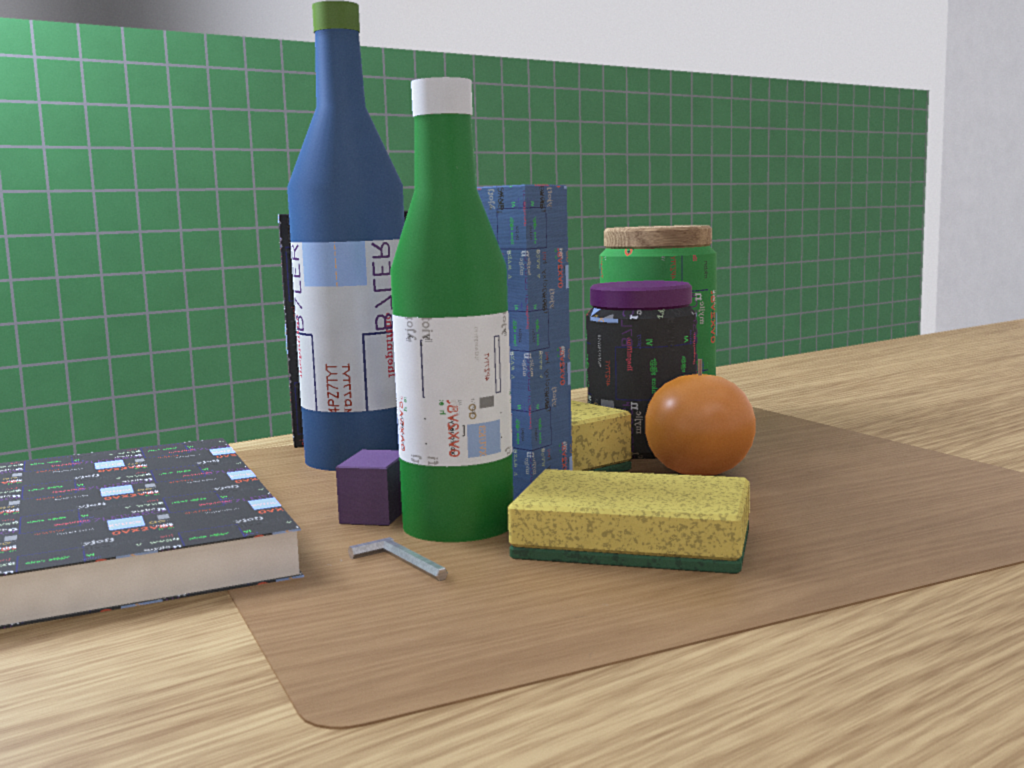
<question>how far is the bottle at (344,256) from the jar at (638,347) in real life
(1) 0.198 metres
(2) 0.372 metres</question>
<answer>1</answer>
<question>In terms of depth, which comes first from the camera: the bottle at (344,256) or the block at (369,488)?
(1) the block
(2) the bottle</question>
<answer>1</answer>
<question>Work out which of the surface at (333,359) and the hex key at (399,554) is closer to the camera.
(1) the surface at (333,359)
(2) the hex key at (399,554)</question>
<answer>2</answer>
